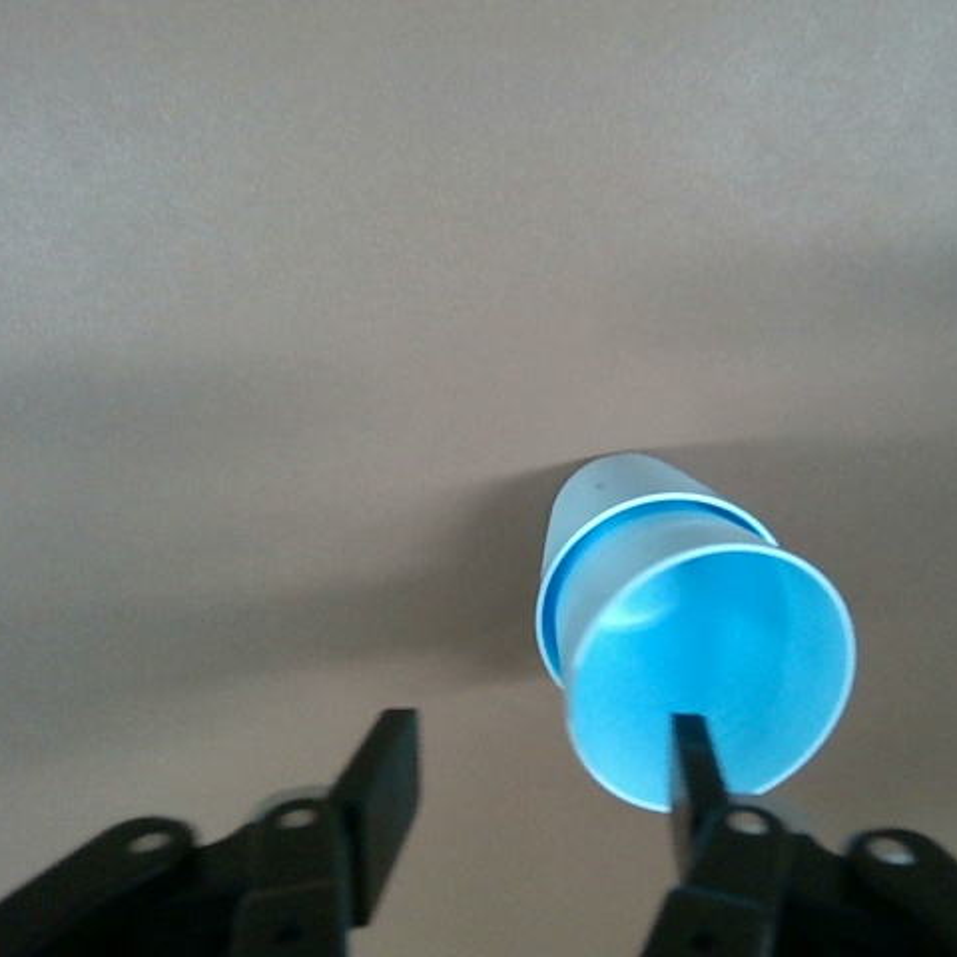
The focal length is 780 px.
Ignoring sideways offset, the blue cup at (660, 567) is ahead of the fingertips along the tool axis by 2.1 cm.
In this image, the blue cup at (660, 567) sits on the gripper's right.
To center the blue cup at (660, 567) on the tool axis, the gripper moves 2.7 cm right and 4.2 cm up.
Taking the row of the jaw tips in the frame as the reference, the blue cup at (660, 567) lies above it.
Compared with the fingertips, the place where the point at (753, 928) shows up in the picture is lower.
